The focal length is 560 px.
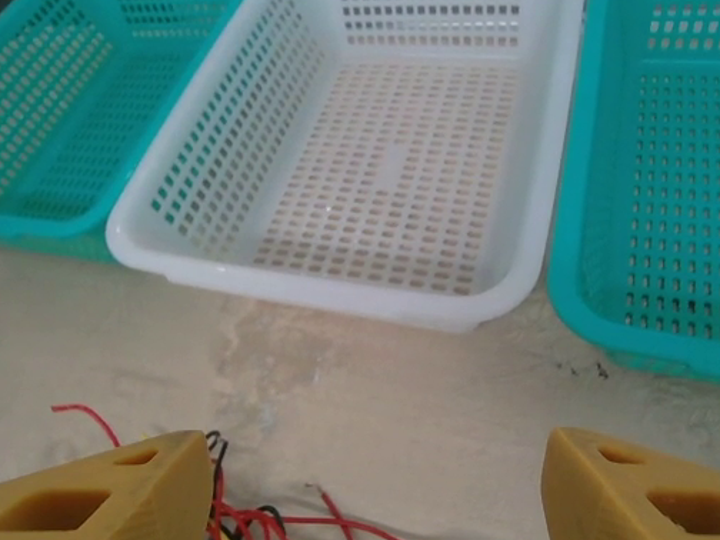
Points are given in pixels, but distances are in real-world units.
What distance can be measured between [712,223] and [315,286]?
0.277 meters

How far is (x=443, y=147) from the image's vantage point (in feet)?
1.503

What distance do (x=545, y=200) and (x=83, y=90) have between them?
531 mm

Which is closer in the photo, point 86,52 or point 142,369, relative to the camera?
point 142,369

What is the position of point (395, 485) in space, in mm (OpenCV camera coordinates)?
(21, 128, 337)

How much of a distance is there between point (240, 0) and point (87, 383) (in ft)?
1.084

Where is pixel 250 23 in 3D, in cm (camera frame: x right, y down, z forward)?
(-8.9, -20.2, 45.4)

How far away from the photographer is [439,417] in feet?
1.156

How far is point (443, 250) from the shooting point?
1.337 feet

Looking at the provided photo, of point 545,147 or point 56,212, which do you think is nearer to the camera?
point 545,147

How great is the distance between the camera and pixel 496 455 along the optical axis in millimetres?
333

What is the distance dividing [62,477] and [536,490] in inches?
11.65

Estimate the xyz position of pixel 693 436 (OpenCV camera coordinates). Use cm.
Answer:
(18.8, 9.4, 31.4)

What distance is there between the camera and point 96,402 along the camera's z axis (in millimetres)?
414

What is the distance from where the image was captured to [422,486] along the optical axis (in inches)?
13.12

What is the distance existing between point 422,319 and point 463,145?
0.222 metres

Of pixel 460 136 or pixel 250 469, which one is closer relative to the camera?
pixel 250 469

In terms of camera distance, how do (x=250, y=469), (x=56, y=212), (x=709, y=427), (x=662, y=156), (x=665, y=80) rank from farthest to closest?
(x=56, y=212), (x=665, y=80), (x=662, y=156), (x=250, y=469), (x=709, y=427)

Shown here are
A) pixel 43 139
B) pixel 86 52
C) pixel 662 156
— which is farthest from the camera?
pixel 86 52

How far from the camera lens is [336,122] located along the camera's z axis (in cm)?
50.3

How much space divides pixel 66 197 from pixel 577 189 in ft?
1.519

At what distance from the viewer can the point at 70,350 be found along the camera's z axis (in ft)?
1.455

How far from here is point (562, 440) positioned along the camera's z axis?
86 millimetres
